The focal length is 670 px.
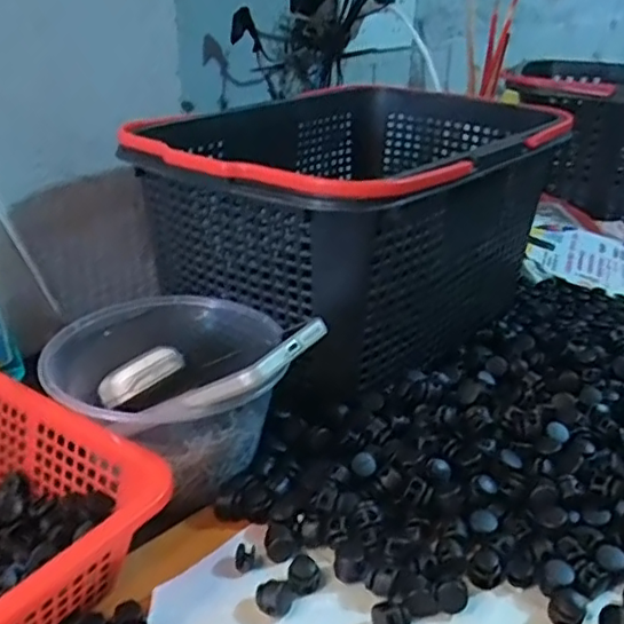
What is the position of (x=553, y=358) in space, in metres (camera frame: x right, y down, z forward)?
(0.193, 0.037, 0.536)

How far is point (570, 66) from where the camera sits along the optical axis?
3.420ft

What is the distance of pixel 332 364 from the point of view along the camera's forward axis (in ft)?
1.506

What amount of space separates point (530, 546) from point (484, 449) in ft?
0.220

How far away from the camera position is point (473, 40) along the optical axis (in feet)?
3.357

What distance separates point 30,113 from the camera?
51.0cm

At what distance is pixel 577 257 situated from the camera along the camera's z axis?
748mm

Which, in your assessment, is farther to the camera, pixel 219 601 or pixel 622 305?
pixel 622 305

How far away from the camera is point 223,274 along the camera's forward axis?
471mm

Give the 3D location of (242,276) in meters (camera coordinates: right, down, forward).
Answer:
(-0.048, -0.024, 0.458)

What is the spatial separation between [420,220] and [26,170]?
305mm

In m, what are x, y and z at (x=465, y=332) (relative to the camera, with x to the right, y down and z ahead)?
(0.128, 0.017, 0.558)

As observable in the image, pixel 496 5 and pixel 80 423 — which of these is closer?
pixel 80 423

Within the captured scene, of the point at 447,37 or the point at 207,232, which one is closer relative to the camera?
the point at 207,232

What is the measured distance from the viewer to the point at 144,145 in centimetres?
45.3

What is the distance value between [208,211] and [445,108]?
317 millimetres

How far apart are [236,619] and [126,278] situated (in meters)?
0.361

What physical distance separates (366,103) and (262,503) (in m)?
0.448

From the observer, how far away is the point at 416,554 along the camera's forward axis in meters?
0.360

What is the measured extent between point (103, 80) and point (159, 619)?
1.344 feet

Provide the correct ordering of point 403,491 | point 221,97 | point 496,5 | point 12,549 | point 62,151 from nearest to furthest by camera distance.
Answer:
point 12,549 → point 403,491 → point 62,151 → point 221,97 → point 496,5

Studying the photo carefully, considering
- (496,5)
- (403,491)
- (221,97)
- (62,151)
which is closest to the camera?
(403,491)

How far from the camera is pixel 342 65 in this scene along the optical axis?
885 mm
